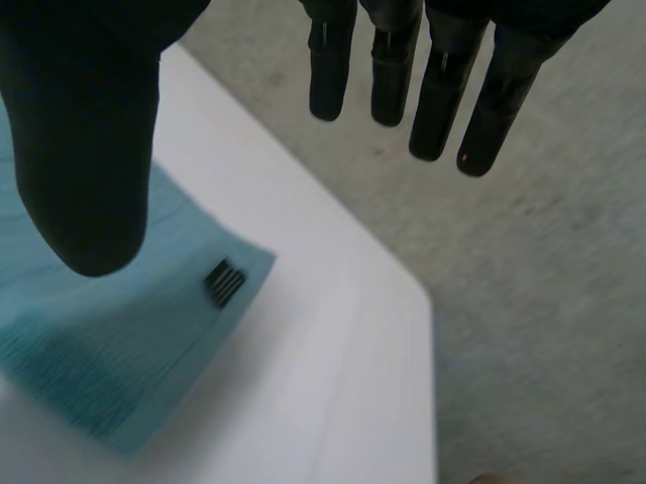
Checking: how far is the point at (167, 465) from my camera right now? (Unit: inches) 8.4 inches.
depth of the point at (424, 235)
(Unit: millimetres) 673 millimetres.
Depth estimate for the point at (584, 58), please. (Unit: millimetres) 520 millimetres.
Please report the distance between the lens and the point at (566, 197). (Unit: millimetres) 588 millimetres.
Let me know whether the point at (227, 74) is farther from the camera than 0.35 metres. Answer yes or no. Yes.
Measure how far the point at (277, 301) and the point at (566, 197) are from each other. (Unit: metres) 0.477 metres.
